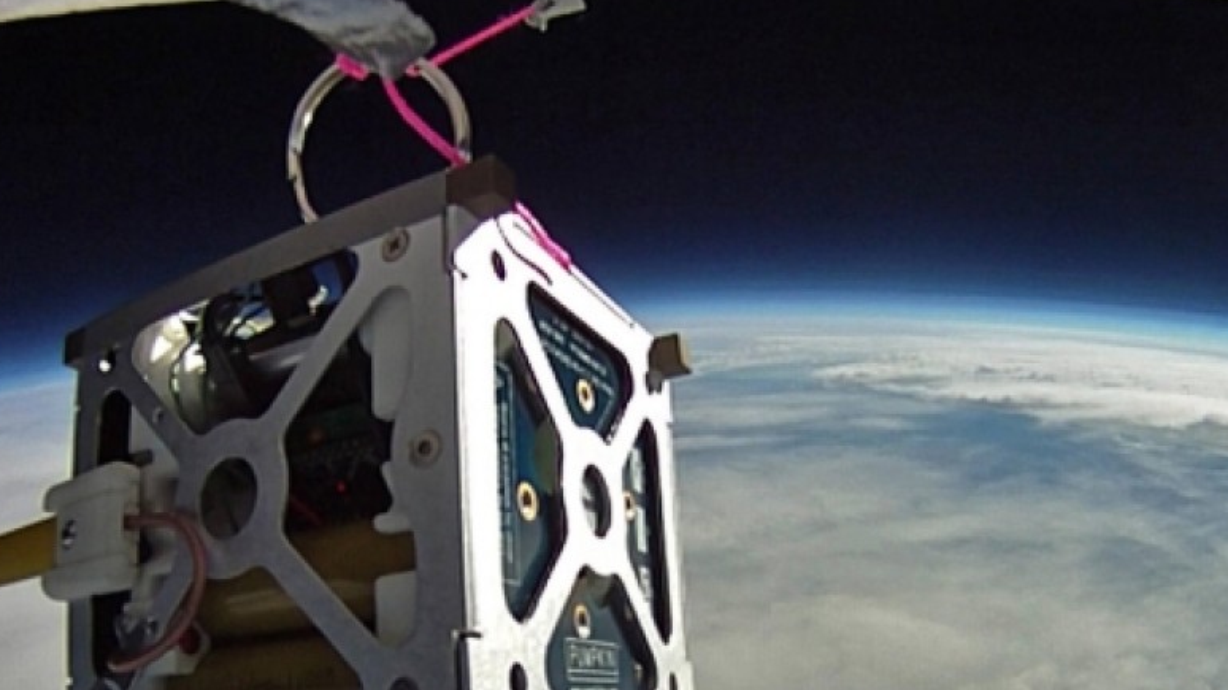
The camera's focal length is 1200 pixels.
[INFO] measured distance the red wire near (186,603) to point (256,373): 0.051 m
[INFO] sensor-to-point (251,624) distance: 0.242 m
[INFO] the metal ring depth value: 0.271 m
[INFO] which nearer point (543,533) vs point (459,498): point (459,498)
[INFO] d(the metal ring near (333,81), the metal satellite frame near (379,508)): 0.099 m
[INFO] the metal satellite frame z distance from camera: 0.246 m
